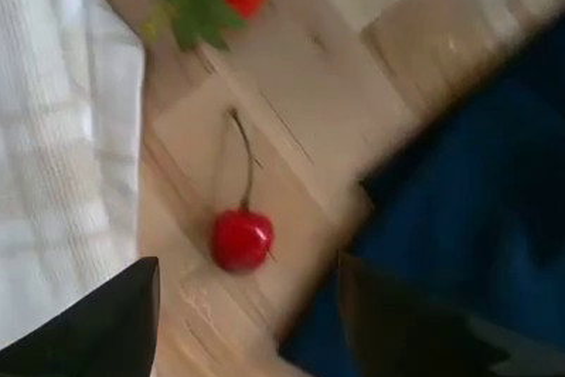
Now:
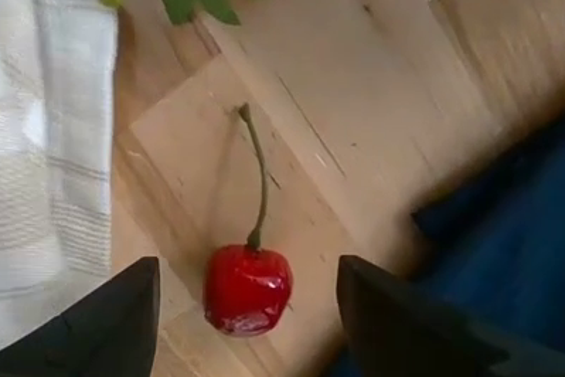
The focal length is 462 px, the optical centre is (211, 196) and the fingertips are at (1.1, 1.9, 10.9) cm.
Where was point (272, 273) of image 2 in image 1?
[259, 227]
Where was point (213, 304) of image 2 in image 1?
[218, 249]
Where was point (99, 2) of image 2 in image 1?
[131, 39]
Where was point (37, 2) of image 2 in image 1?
[89, 38]
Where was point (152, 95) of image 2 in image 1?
[167, 103]
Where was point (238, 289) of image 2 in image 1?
[236, 235]
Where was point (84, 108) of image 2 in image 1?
[119, 112]
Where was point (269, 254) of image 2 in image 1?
[257, 214]
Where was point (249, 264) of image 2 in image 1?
[243, 217]
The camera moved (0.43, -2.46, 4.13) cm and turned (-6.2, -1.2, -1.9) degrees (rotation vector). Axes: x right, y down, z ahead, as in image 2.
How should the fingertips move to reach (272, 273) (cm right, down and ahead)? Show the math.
Match in image 1: (259, 227)
Lens distortion: small
Corrected for the turn = (259, 227) rotated by (6.2, 1.2, 1.9) degrees = (269, 179)
Shift in y = 179 - 273 = -94 px
Pixels from centre = 179 - 196 = -17 px
Depth = (focal length * move down - pixels from centre * move ahead) / shift = (462 * (-2.46) - (-17) * 4.13) / (-94) = (-1136.52 - (-70.21)) / (-94) = -1066.31 / (-94) = 11.3 cm
Right of the camera = (x - centre x) * depth / focal length = (272 - 211) * 11.3 / 462 = 1.5 cm
Down from the camera = (y - centre y) * depth / focal length = (273 - 196) * 11.3 / 462 = 1.9 cm
From the fingertips = (right, down, depth) - fingertips = (1.5, 1.9, 11.3) - (1.1, 1.9, 10.9) = (0.4, 0.0, 0.4) cm
Would closing now pinch that exact spot? yes
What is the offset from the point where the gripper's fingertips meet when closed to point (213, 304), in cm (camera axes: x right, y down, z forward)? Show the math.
Match in image 1: (218, 249)
Lens distortion: small
Corrected for the turn = (218, 249) rotated by (6.2, 1.2, 1.9) degrees = (227, 199)
Shift in y = 199 - 304 = -105 px
Pixels from centre = 199 - 196 = 3 px
Depth = (focal length * move down - pixels from centre * move ahead) / shift = (462 * (-2.46) - 3 * 4.13) / (-105) = (-1136.52 - 12.39) / (-105) = -1148.91 / (-105) = 10.9 cm
Right of the camera = (x - centre x) * depth / focal length = (213 - 211) * 10.9 / 462 = 0.0 cm
Down from the camera = (y - centre y) * depth / focal length = (304 - 196) * 10.9 / 462 = 2.5 cm
From the fingertips = (right, down, depth) - fingertips = (0.0, 2.5, 10.9) - (1.1, 1.9, 10.9) = (-1.1, 0.6, 0.0) cm
Would closing now pinch that exact spot? yes
